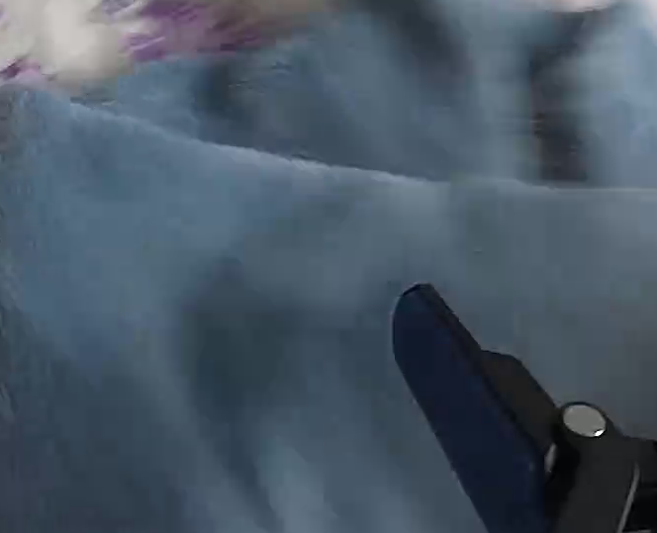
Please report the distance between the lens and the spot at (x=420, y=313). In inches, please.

~4.3 in

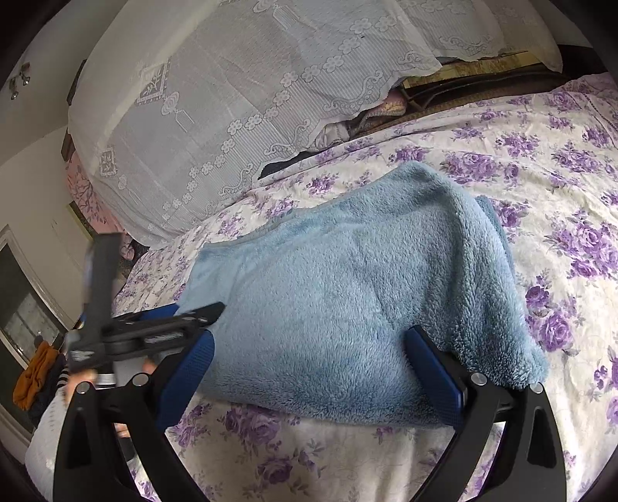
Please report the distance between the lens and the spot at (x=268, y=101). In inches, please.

~20.2 in

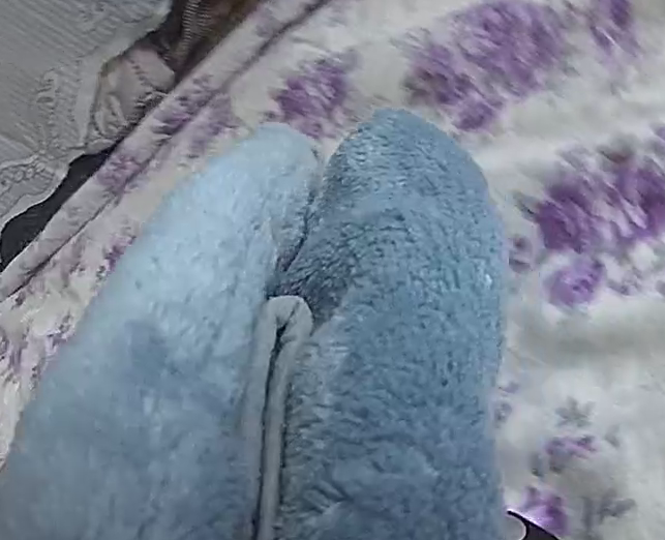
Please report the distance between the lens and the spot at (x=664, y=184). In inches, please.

~5.4 in

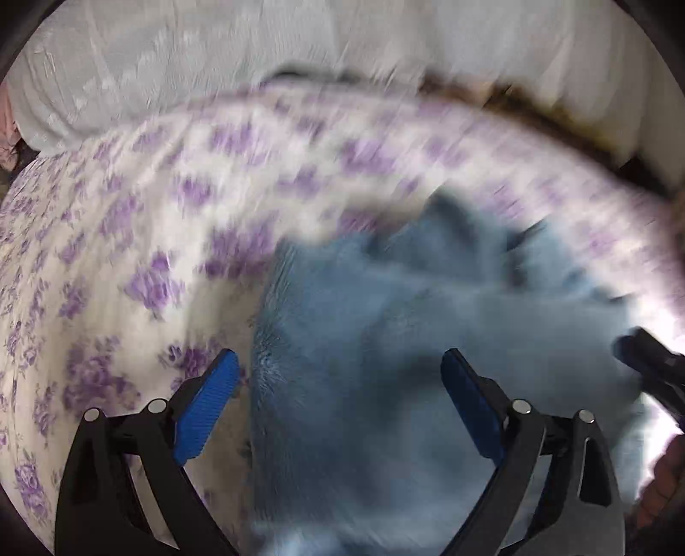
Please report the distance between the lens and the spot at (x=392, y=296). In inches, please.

~5.2 in

